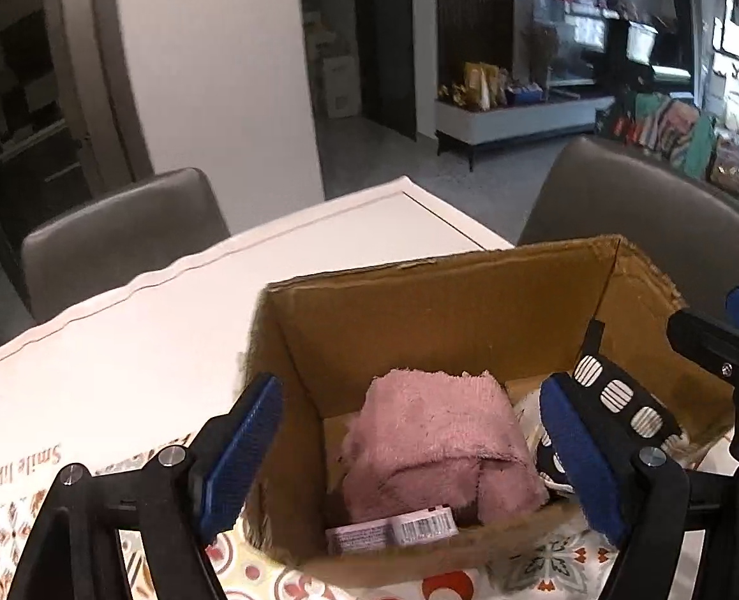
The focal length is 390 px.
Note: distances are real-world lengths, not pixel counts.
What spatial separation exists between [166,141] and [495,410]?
1280mm

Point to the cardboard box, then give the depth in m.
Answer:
(442, 300), 0.245 m

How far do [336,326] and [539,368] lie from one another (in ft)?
0.590

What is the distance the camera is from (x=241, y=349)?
0.392 metres

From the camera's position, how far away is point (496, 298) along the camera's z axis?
0.817 ft

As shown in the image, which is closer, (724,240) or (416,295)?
(416,295)

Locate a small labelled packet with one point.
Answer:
(391,530)

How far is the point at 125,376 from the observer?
0.373 m

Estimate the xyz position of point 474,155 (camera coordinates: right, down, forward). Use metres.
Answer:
(0.628, -0.876, 2.210)

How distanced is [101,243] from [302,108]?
0.967 metres

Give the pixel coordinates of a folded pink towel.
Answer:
(442,447)

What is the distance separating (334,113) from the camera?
3265 millimetres

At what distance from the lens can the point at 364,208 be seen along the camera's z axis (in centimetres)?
58.2

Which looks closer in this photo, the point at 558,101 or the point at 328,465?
the point at 328,465

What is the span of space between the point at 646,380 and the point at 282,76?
1.328 metres

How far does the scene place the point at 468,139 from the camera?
2.161 m

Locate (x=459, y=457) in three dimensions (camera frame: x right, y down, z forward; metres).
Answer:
(0.048, 0.088, 0.201)

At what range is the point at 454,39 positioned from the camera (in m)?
2.043

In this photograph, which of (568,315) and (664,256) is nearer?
(568,315)

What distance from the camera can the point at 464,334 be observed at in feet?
0.883
